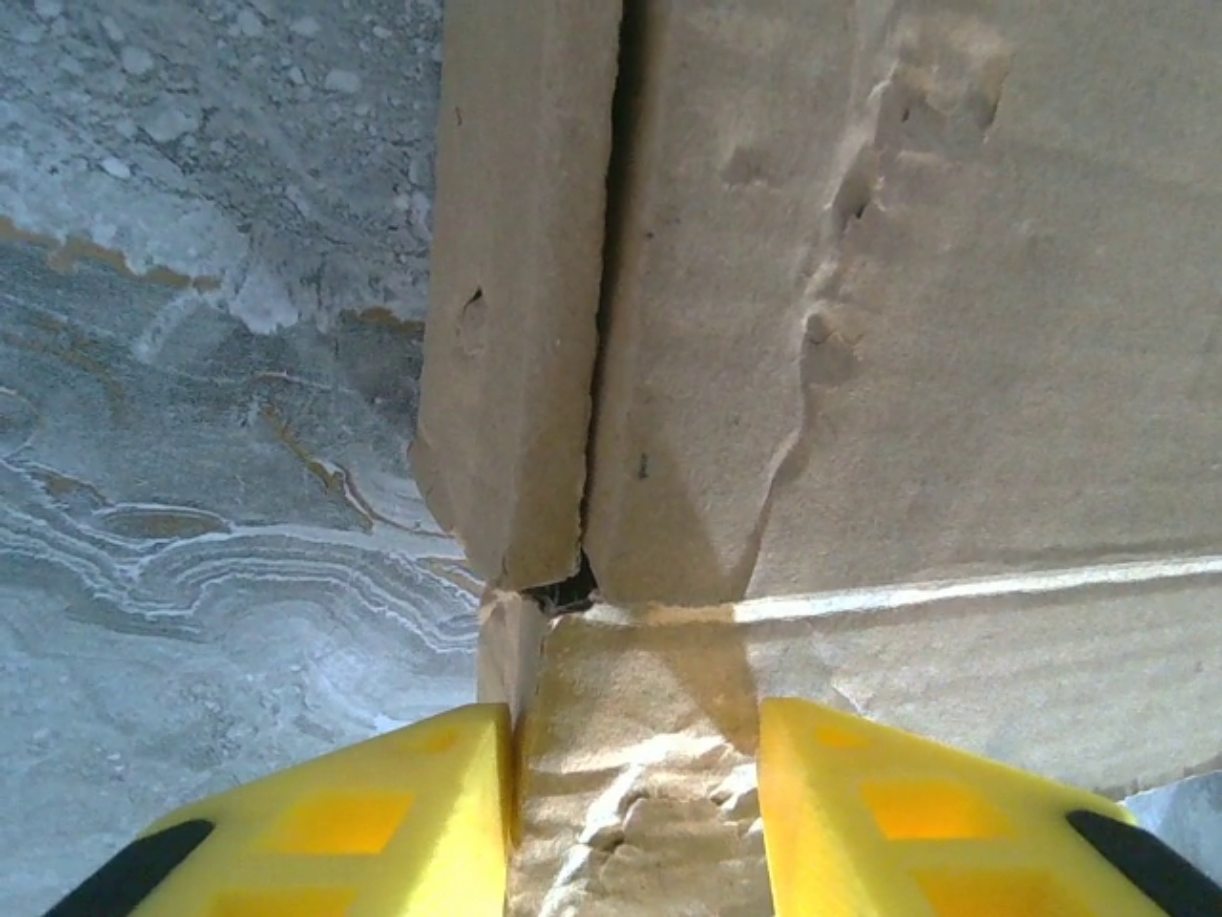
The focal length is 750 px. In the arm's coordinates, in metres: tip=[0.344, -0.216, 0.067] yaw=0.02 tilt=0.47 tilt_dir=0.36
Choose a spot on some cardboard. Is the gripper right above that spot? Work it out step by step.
Cardboard: pixel (524, 132)
Where the gripper would land: (630, 741)
Error right in the image ≈ -0.009 m
Error up in the image ≈ 0.070 m
Image right, in the arm's axes = (cos(yaw), sin(yaw)) = (cos(0.02), sin(0.02)) = (1.000, 0.020)
Image up, in the arm's axes = (-sin(yaw), cos(yaw)) = (-0.020, 1.000)
Move = error right · image right + error up · image up = -0.009 · (1.000, 0.020) + 0.070 · (-0.020, 1.000) = (-0.010, 0.070) m
New position = tip + move = (0.344, -0.216) + (-0.010, 0.070) = (0.334, -0.146) m
Length of the move = √((-0.010)² + 0.070²) = 0.071 m
Lined up (within 0.02 m)? 0.071 ≥ 0.02, so no
